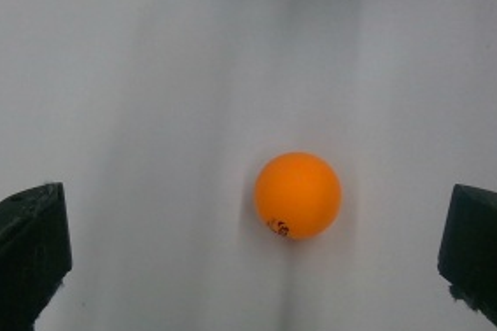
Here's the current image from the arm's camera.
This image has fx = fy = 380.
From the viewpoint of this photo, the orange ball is 164 millimetres away.
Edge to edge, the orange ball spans 38 millimetres.
